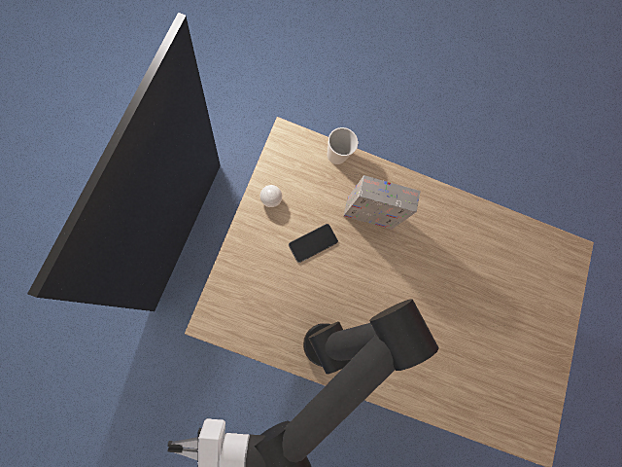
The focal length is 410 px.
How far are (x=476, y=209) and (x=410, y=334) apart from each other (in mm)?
769

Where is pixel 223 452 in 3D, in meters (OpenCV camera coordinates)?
(-0.176, 0.439, 0.821)

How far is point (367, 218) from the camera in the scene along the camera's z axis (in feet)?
4.071

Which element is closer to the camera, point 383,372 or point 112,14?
point 383,372

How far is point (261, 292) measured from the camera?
1198 millimetres

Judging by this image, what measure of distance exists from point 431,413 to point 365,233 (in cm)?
56.0

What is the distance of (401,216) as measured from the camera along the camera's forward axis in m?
1.152

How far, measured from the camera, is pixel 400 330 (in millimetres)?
720

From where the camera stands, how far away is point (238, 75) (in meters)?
2.115

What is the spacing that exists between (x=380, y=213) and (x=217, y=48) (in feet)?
4.885

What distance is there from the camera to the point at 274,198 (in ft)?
3.937

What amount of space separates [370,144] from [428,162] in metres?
0.318

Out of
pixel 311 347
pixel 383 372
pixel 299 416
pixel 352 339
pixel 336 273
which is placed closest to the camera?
pixel 383 372

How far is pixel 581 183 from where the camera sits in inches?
88.18

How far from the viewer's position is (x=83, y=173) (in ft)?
6.253

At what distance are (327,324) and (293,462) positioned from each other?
16.17 inches

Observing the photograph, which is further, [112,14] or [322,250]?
[112,14]

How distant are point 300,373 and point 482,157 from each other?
1616mm

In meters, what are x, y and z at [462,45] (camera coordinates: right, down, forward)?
(0.860, -1.071, 2.334)

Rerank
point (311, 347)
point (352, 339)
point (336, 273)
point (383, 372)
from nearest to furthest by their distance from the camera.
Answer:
point (383, 372) < point (352, 339) < point (311, 347) < point (336, 273)

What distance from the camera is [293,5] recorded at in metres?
2.247

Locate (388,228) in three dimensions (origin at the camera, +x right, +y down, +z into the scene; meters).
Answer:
(0.243, -0.017, 1.287)
